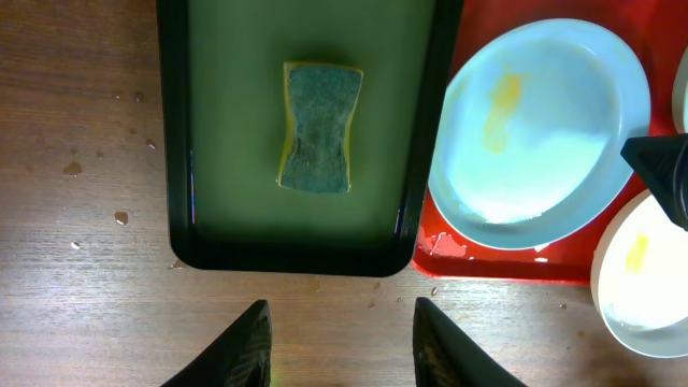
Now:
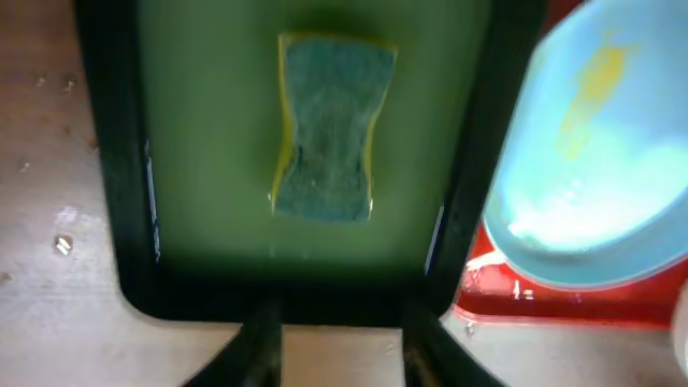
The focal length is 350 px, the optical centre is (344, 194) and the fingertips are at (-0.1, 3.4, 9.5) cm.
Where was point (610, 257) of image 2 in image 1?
[535, 227]
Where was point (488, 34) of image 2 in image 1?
[425, 64]
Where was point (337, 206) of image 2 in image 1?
[324, 181]
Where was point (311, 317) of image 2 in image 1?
[311, 269]
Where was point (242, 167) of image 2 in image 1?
[256, 157]
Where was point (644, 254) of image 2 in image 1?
[561, 223]
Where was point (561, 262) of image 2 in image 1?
[499, 231]
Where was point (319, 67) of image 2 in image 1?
[311, 83]
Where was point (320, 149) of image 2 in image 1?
[313, 140]
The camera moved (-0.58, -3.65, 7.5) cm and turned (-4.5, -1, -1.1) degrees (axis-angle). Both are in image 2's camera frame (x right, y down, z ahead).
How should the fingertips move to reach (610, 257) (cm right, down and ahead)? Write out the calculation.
In image 1: (535, 227)
Lens distortion: small
With the camera's turn undone = (535, 227) rotated by (4.5, 1, 1.1) degrees = (542, 203)
Disparity in x = 542 - 610 = -68 px
Pixels from centre = 542 - 344 = 198 px
Depth = (focal length * move right - pixels from centre * move ahead) / disparity = (350 * (-0.58) - 198 * 7.5) / (-68) = (-203 - 1485) / (-68) = -1688 / (-68) = 24.8 cm
Right of the camera ~ 19.1 cm
Down from the camera ~ 4.5 cm
Offset = (right, down, depth) - fingertips = (19.1, 4.5, 24.8) - (-0.1, 3.4, 9.5) = (19.2, 1.1, 15.3) cm
Is that point where the fingertips would close? no
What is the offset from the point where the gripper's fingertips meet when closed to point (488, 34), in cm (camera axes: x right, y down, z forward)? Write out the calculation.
In image 1: (425, 64)
Lens distortion: small
With the camera's turn undone = (425, 64) rotated by (4.5, 1, 1.1) degrees = (437, 33)
Disparity in x = 437 - 488 = -51 px
Pixels from centre = 437 - 344 = 93 px
Depth = (focal length * move right - pixels from centre * move ahead) / disparity = (350 * (-0.58) - 93 * 7.5) / (-51) = (-203 - 697.5) / (-51) = -900.5 / (-51) = 17.7 cm
Right of the camera = (x - centre x) * depth / focal length = (488 - 344) * 17.7 / 350 = 7.3 cm
Down from the camera = (y - centre y) * depth / focal length = (34 - 194) * 17.7 / 350 = -8.1 cm
Offset = (right, down, depth) - fingertips = (7.3, -8.1, 17.7) - (-0.1, 3.4, 9.5) = (7.4, -11.5, 8.2) cm
Is that point where the fingertips would close? no
